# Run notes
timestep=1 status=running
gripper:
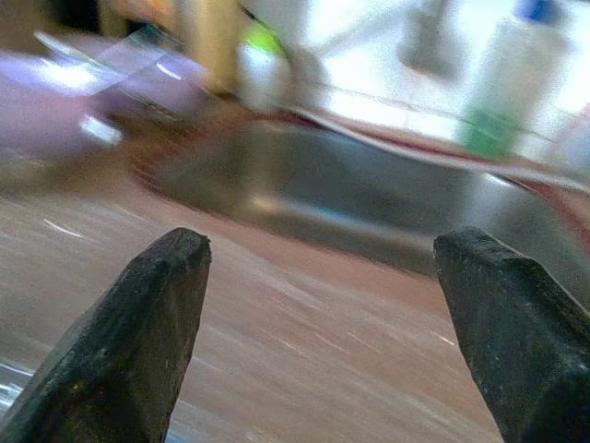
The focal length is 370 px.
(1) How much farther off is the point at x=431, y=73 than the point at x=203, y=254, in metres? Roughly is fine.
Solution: 0.45 m, approximately.
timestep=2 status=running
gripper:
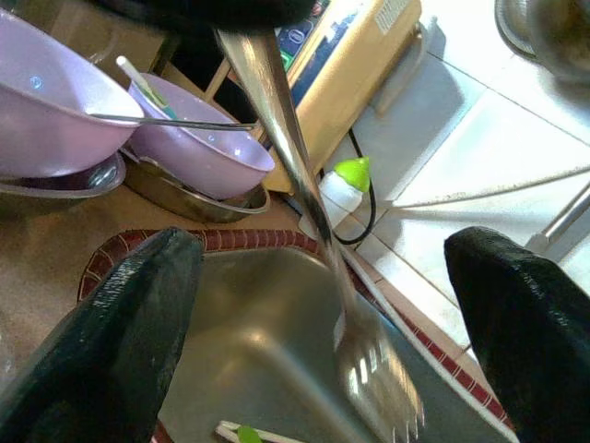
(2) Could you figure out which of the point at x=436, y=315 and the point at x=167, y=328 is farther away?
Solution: I think the point at x=436, y=315.
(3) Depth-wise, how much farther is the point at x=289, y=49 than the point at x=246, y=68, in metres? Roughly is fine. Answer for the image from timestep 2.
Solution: Approximately 0.31 m.
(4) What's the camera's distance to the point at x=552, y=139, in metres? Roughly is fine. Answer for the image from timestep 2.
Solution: Depth: 0.42 m.
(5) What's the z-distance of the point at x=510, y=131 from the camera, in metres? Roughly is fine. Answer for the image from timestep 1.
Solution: Maybe 0.51 m.
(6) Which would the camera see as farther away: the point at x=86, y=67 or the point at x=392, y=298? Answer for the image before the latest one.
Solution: Probably the point at x=86, y=67.
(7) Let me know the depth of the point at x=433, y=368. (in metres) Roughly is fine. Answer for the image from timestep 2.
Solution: Roughly 0.38 m.
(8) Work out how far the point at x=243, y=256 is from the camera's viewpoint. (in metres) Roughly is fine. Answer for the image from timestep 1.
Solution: I'd estimate 0.22 m.
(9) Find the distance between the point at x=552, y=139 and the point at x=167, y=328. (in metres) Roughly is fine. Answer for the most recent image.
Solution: 0.49 m
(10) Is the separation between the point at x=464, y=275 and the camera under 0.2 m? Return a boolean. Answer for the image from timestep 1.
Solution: True
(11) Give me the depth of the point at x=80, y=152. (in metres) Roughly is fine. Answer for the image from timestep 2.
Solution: Depth: 0.18 m.
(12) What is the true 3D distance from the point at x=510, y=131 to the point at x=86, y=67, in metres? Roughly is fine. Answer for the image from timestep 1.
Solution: Close to 0.52 m.
